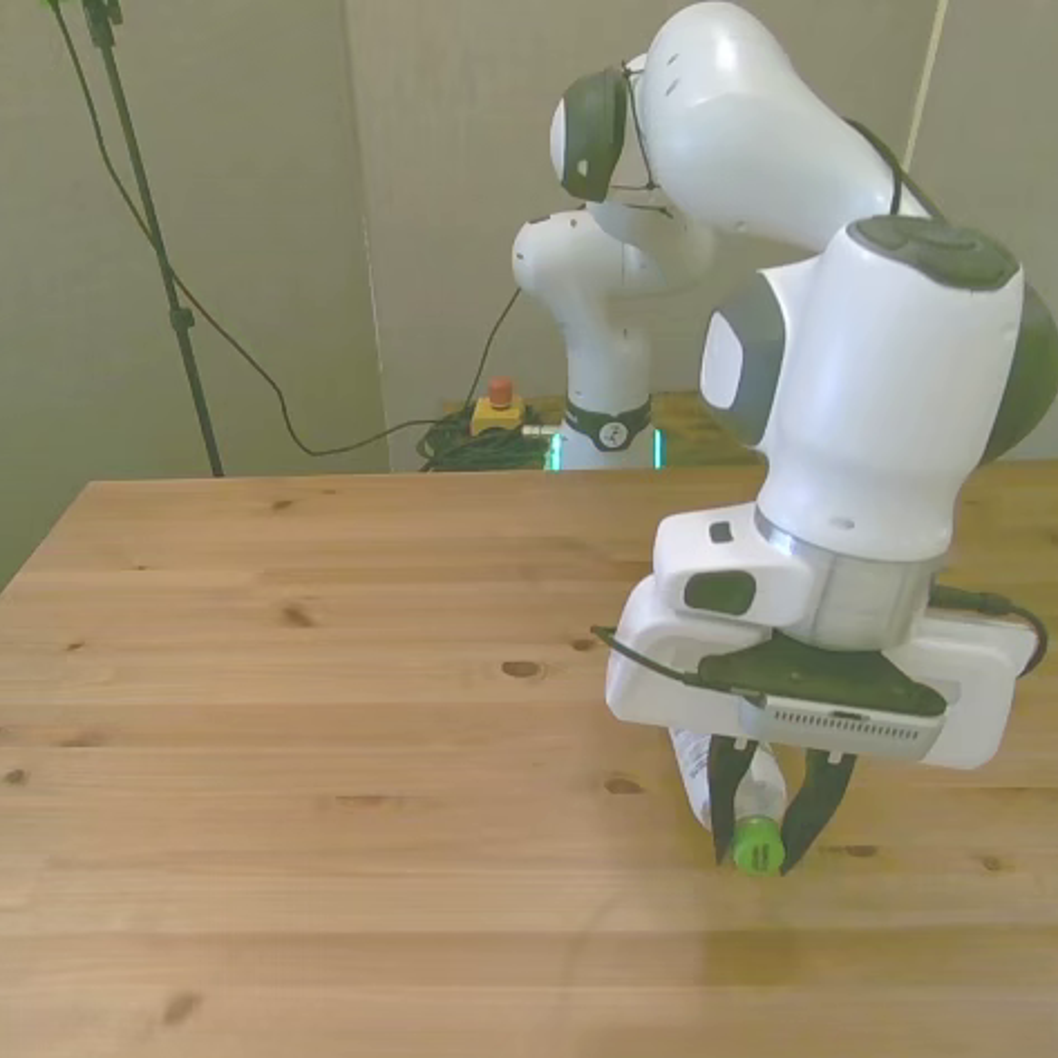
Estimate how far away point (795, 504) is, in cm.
39.3
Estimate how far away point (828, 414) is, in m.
0.367
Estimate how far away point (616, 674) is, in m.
0.452
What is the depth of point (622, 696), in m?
0.459
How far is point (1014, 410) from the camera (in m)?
0.435
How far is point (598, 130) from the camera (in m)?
0.711
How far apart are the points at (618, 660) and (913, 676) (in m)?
0.145
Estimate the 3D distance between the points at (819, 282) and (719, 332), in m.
0.081
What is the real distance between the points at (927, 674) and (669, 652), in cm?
12.5
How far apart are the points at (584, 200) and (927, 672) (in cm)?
51.2
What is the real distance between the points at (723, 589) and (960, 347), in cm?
14.0
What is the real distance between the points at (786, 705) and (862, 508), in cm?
12.3
